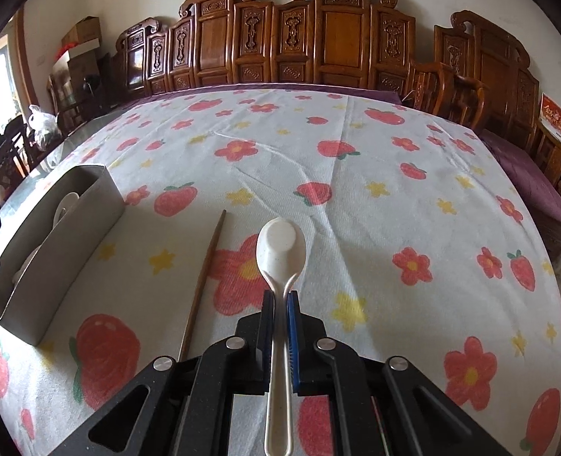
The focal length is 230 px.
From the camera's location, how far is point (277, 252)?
0.129 metres

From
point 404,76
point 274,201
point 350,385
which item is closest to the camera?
point 350,385

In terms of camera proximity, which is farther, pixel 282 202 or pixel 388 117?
pixel 388 117

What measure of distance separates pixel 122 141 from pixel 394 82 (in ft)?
3.617

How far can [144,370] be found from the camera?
0.057 m

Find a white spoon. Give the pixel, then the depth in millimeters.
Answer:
(280, 247), 132 millimeters

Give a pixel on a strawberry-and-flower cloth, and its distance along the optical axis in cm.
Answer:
(338,167), 24.7 cm

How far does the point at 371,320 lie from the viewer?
132 millimetres

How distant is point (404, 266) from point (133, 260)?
0.224 m

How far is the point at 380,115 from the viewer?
0.372 meters

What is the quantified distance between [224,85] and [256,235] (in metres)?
1.236

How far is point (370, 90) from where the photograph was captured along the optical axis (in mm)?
908

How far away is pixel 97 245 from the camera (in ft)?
0.611

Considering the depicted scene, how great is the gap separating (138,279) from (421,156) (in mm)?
359

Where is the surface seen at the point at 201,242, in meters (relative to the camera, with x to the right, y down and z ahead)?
(-0.064, 0.012, 0.183)

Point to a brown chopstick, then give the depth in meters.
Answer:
(202, 285), 0.156 meters

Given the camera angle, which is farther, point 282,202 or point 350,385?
point 282,202

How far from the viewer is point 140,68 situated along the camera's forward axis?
1158 mm

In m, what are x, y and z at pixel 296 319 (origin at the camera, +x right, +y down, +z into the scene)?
(0.007, 0.038, 0.093)

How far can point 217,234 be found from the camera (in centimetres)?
18.8
